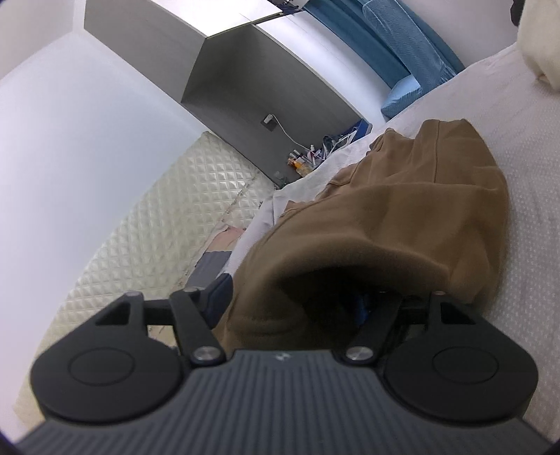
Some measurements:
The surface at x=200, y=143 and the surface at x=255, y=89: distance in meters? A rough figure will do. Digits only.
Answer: 0.5
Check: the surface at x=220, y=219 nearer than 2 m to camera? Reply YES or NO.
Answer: YES
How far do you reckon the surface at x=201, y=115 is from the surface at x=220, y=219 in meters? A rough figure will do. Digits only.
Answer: 0.6
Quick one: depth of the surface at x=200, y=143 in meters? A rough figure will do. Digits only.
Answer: 1.3
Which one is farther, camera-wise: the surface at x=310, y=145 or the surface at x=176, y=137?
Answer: surface at x=310, y=145
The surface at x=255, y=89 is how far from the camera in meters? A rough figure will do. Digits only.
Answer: 1.5
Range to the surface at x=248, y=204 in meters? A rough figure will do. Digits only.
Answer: 1.3
